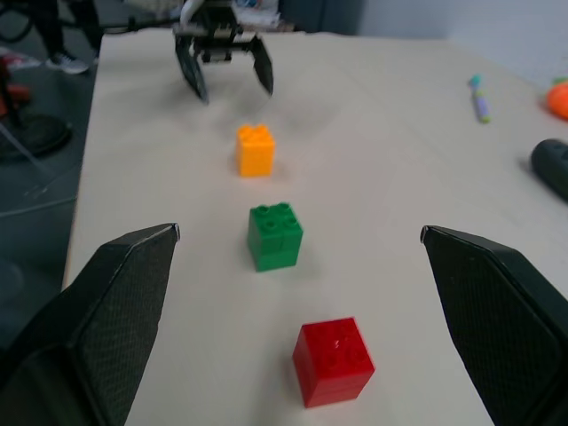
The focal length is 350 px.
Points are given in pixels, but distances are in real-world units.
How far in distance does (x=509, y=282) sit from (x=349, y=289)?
0.629 feet

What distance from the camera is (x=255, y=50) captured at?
40.2cm

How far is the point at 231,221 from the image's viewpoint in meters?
0.29

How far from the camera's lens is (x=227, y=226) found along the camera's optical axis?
0.29 meters

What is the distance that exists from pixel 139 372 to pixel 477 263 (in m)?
0.07

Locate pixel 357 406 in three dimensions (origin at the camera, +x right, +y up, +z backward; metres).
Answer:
(0.042, -0.108, -0.192)

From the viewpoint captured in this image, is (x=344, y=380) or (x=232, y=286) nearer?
(x=344, y=380)

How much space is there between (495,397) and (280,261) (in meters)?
0.19

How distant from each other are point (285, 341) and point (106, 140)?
273mm

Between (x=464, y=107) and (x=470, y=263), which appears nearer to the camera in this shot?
(x=470, y=263)

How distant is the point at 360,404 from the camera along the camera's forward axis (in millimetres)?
194

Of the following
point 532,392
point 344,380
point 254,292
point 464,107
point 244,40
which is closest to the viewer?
point 532,392

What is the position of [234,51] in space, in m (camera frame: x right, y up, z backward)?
(-0.052, 0.181, -0.399)

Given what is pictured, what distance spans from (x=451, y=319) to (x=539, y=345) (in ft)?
0.09

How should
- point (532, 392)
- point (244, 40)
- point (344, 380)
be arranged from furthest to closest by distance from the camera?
1. point (244, 40)
2. point (344, 380)
3. point (532, 392)

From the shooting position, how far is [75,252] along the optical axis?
0.25 m

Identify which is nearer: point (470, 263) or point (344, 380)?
point (470, 263)

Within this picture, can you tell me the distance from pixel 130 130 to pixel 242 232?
0.616ft

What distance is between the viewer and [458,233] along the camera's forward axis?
0.290 feet

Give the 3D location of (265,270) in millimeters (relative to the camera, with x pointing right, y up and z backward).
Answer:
(-11, -43, -255)

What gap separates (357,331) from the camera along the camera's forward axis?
0.607ft

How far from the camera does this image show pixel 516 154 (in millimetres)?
449

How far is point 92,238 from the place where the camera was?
0.853 ft
